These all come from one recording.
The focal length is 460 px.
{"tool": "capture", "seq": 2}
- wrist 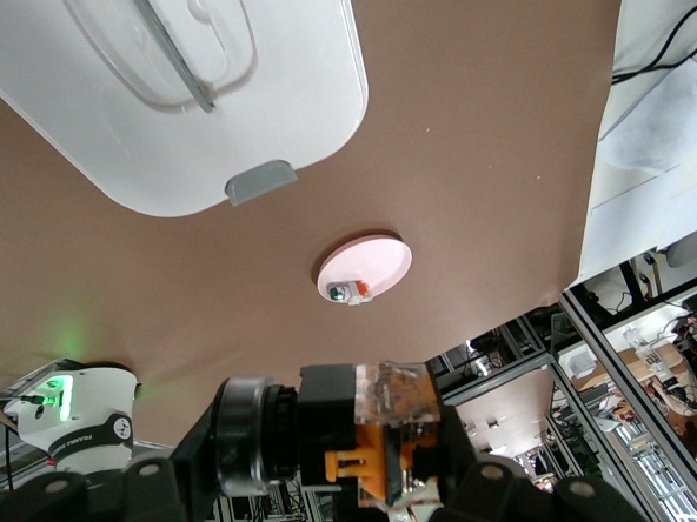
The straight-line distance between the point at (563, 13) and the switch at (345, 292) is 55.4 centimeters.
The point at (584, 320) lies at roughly 120.7 centimeters from the camera.
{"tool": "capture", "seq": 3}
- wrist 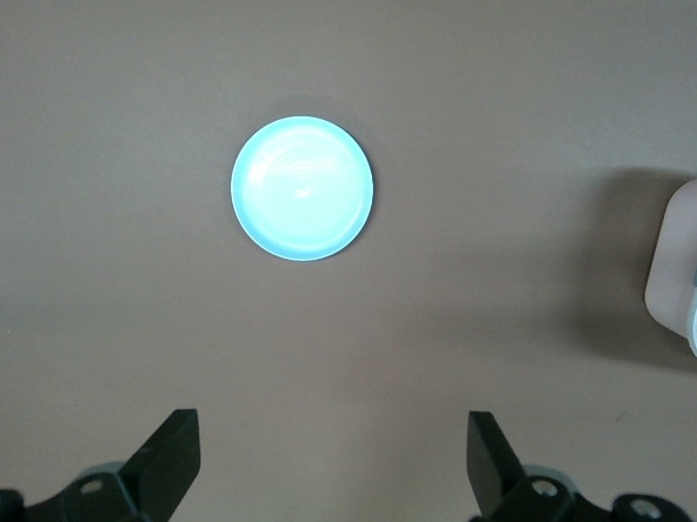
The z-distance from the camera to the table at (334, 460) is 65.9 centimeters.
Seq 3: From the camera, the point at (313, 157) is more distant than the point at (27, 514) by 48.8 centimeters.
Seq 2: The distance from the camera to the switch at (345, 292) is 86.9 centimeters.
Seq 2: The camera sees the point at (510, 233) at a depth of 93.9 centimeters.
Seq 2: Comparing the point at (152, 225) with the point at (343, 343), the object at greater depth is the point at (343, 343).
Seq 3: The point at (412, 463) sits 65.1 centimeters from the camera.
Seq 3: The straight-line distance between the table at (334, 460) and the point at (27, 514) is 60.5 centimeters.
